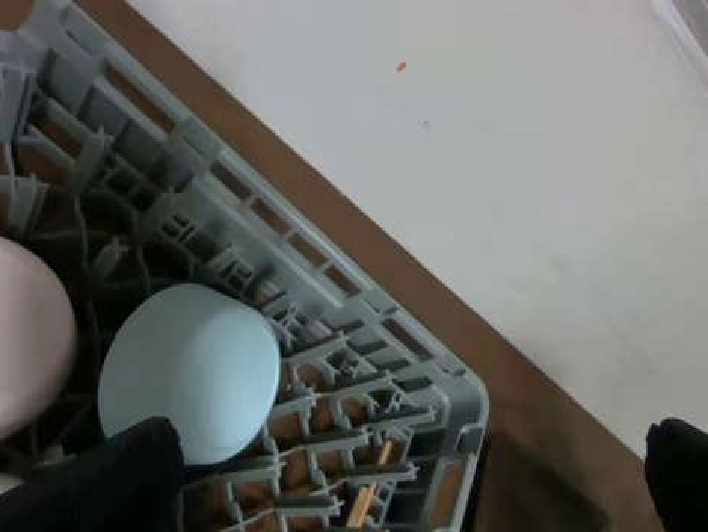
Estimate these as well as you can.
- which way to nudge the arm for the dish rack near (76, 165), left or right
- left
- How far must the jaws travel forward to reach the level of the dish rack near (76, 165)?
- 0.269 meters
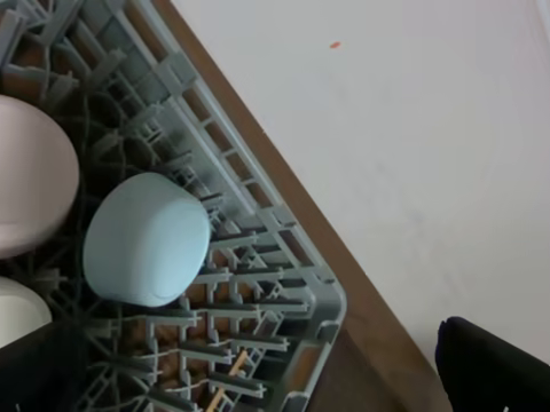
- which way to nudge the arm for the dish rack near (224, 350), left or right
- left
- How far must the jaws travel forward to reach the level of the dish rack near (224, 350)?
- 0.190 meters
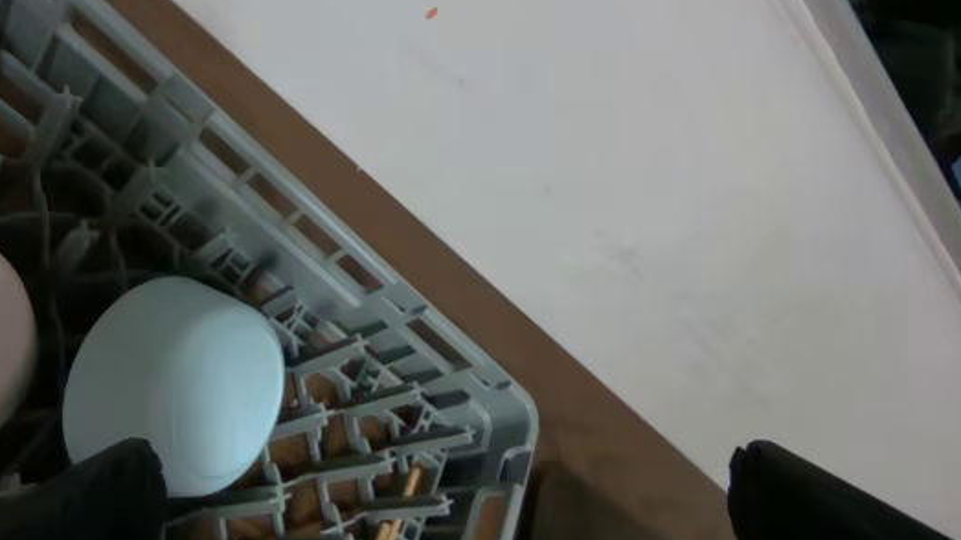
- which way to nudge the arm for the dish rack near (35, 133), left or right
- left
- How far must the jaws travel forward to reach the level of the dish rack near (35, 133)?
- 0.269 meters
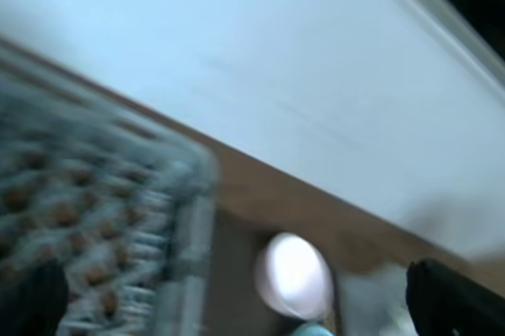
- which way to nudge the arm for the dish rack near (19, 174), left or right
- left
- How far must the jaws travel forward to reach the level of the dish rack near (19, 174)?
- 0.287 meters
